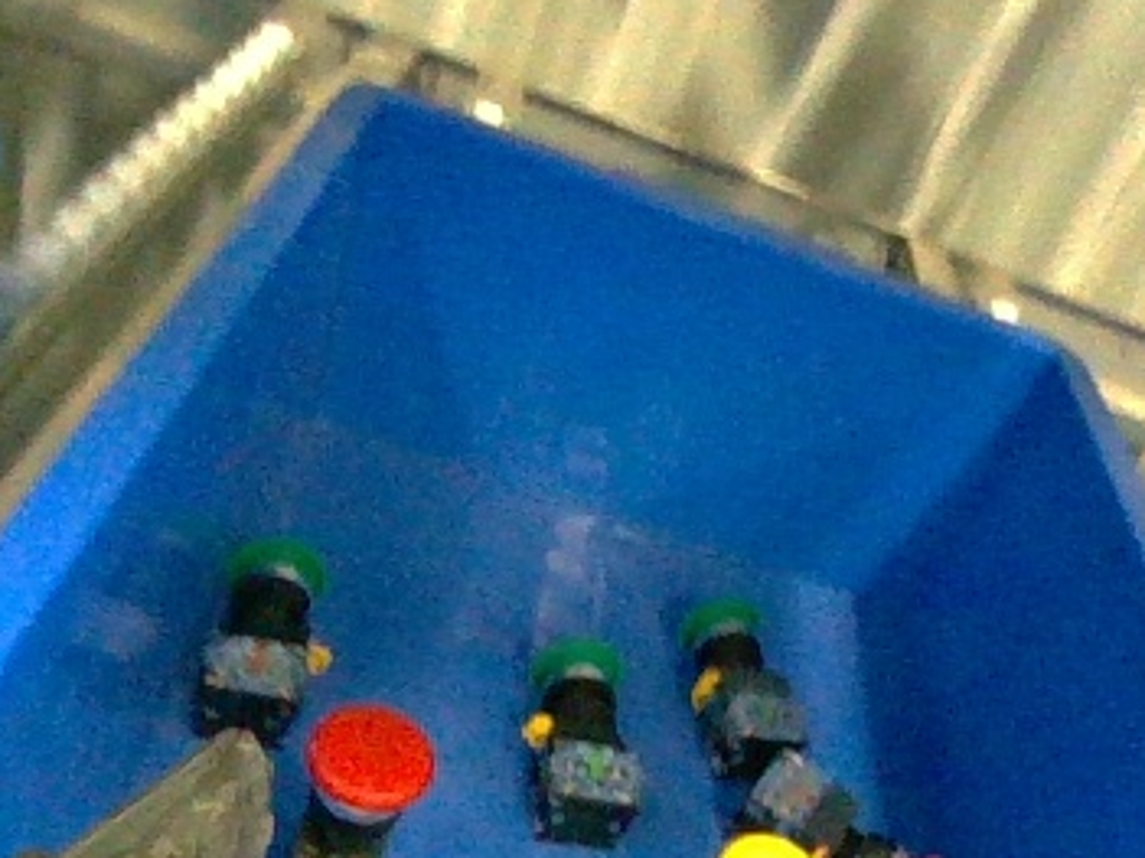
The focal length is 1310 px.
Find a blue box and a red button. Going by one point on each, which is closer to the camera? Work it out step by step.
Blue box: at (549, 396), depth ≈ 63.1 cm
Red button: at (366, 755), depth ≈ 41.0 cm
Depths: 41.0 < 63.1
Closer: red button
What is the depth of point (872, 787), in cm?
58.1
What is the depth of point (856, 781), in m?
0.580
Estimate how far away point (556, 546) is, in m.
0.633
